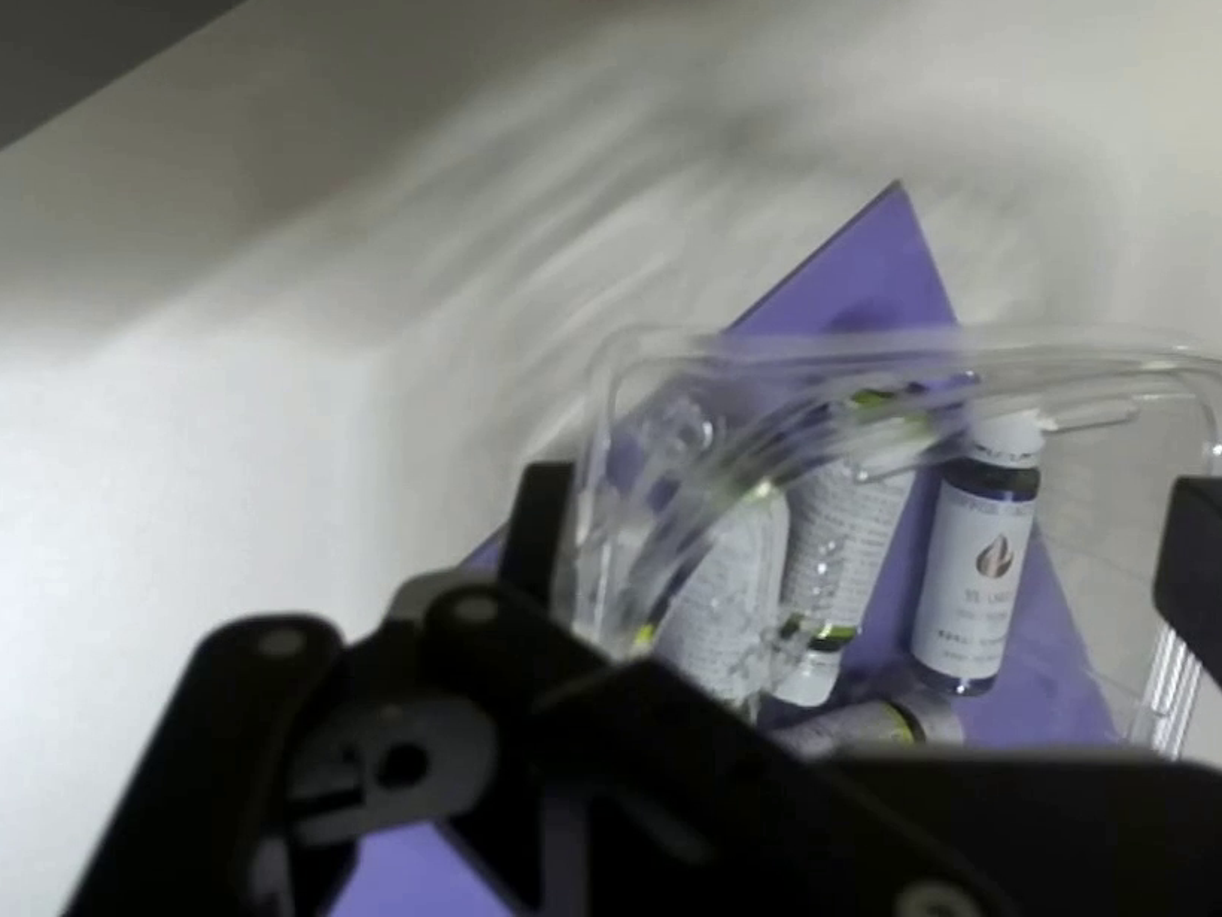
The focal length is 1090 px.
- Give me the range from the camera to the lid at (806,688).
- 261 mm.
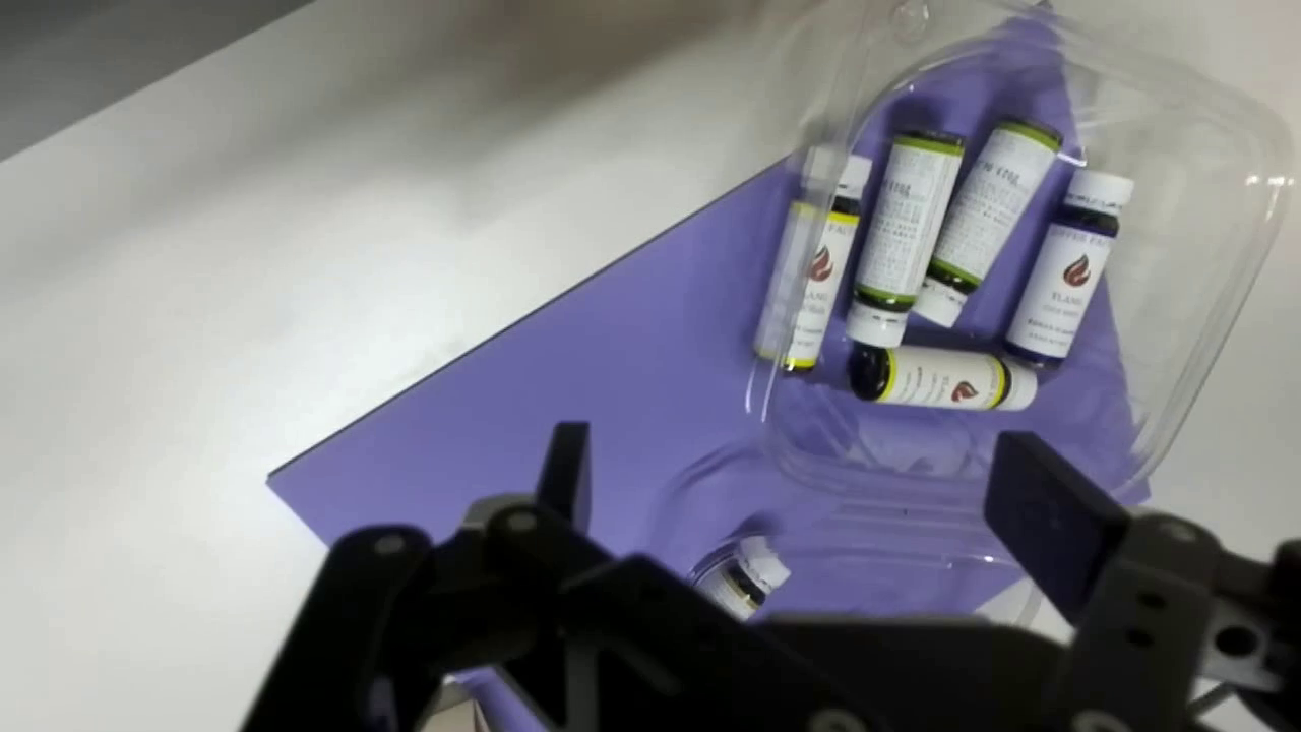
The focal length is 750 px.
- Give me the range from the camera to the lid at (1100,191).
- 294 mm.
